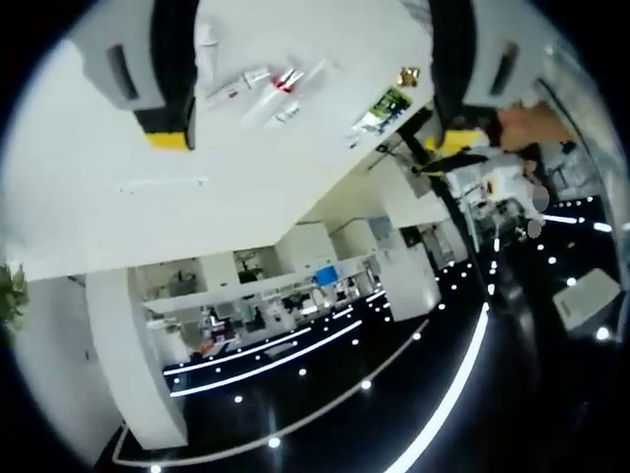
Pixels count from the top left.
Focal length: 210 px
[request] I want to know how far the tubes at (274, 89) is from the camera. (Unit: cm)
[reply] 27.4 cm, roughly.
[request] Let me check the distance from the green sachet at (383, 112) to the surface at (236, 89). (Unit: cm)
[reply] Best guess: 37.2 cm.
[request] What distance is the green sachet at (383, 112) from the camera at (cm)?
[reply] About 44.5 cm.
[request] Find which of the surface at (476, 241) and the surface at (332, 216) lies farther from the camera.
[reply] The surface at (332, 216), by depth.
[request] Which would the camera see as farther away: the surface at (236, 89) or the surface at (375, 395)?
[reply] I'd go with the surface at (375, 395).
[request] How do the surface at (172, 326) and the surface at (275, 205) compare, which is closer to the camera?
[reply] The surface at (275, 205) is nearer.
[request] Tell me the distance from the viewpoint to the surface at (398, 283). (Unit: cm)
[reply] Roughly 444.7 cm.
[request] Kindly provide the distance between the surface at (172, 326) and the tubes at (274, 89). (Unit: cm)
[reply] ~524.0 cm
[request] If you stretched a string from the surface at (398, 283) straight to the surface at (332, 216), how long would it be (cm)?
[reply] Estimated: 242.8 cm.
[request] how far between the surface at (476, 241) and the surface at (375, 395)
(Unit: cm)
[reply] 297.5 cm
